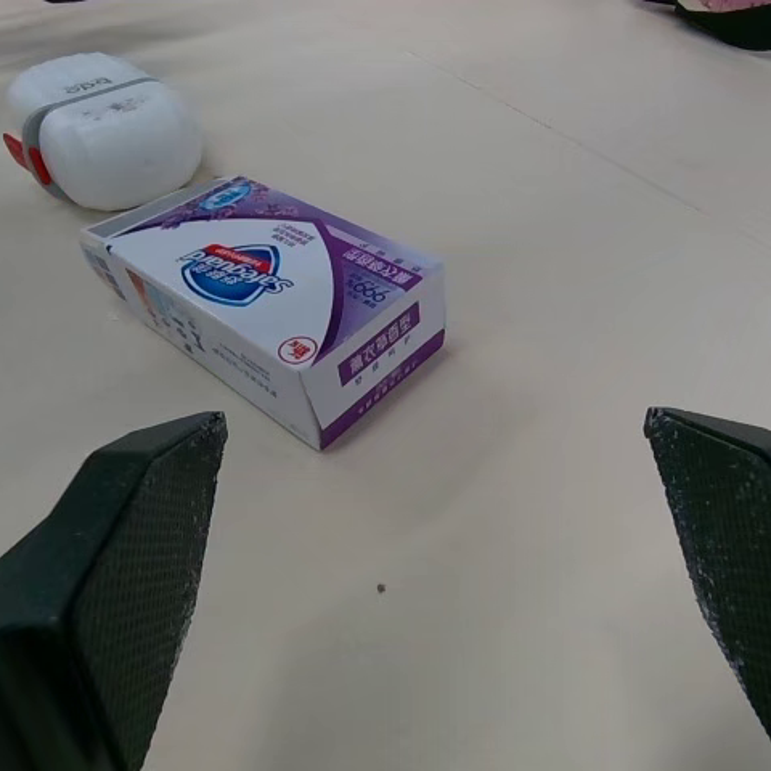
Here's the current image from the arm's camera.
To grasp the pack, the gripper must open about 6.4 centimetres.
Weighing the pack against the case for camera distance, the nearer is the pack.
Going straight from the case to the pack covers 13.2 centimetres.
